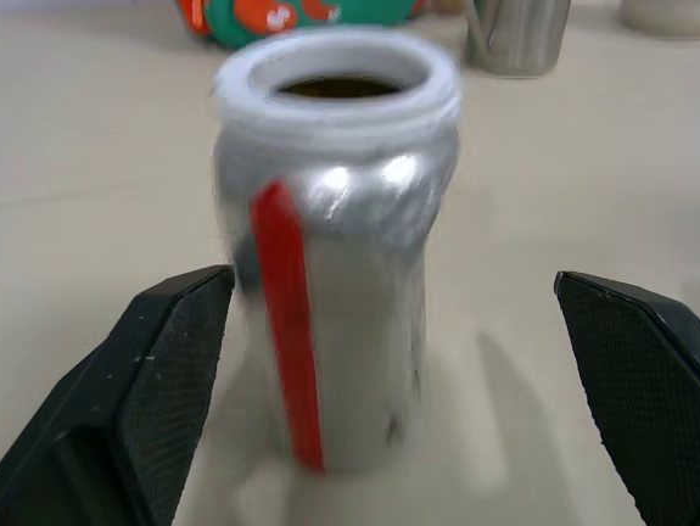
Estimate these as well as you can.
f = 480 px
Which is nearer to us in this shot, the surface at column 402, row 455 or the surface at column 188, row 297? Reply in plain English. Measured from the camera, the closer of the surface at column 402, row 455 and the surface at column 188, row 297 is the surface at column 188, row 297.
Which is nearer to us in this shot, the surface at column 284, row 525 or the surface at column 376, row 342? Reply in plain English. Measured from the camera, the closer of the surface at column 284, row 525 and the surface at column 376, row 342 is the surface at column 376, row 342.
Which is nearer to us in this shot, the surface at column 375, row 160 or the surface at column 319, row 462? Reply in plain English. Measured from the camera, the closer of the surface at column 375, row 160 and the surface at column 319, row 462 is the surface at column 375, row 160.
